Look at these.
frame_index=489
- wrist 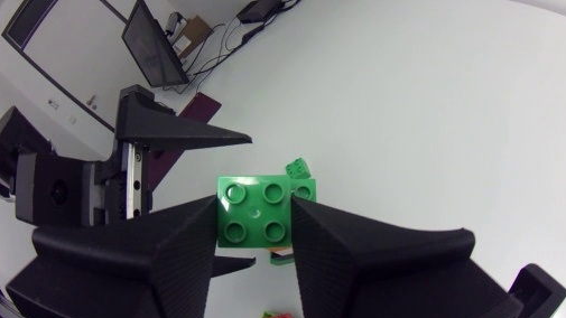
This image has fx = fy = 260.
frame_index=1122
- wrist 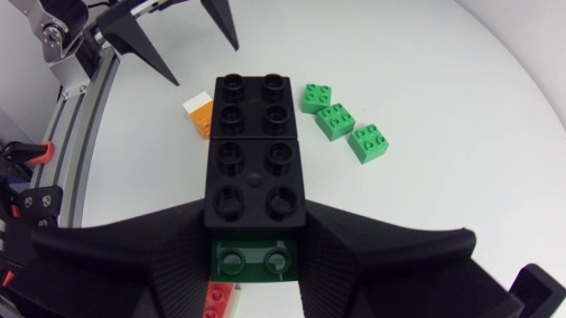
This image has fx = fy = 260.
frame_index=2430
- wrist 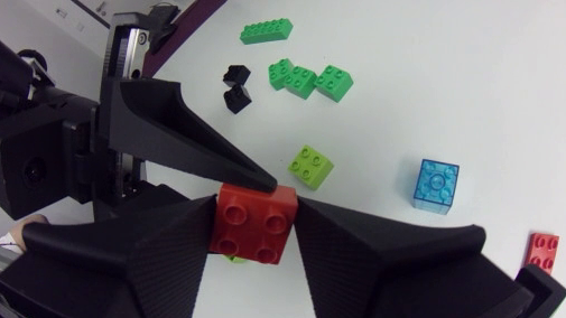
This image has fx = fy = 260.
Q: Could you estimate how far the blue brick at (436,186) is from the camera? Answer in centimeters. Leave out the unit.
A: 16.0
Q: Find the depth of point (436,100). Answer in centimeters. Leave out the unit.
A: 21.7
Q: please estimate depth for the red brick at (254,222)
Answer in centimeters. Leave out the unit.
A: 10.0
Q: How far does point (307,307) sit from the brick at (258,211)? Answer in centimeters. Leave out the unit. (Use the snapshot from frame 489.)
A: 4.5
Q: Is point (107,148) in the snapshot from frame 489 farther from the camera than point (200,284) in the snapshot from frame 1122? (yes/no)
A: Yes
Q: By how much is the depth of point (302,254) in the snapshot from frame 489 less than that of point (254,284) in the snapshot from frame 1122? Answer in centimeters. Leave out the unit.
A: 11.8
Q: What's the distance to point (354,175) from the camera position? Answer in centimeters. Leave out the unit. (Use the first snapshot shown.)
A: 35.7
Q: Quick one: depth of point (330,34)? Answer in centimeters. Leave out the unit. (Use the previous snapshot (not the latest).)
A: 38.9
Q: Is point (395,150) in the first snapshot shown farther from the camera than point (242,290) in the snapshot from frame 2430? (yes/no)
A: Yes
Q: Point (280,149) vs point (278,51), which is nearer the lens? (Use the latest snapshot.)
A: point (280,149)
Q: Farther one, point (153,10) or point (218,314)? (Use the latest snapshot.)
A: point (153,10)
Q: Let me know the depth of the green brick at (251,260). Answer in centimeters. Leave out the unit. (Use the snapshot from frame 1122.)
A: 8.6
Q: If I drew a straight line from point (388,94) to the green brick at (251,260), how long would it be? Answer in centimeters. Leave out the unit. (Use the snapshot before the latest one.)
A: 30.3
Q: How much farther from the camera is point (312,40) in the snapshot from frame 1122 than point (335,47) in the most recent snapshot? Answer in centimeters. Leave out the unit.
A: 6.9
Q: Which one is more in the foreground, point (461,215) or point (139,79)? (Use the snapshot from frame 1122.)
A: point (461,215)
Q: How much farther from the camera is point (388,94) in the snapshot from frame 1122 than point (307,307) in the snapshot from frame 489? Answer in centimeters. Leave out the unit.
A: 23.9
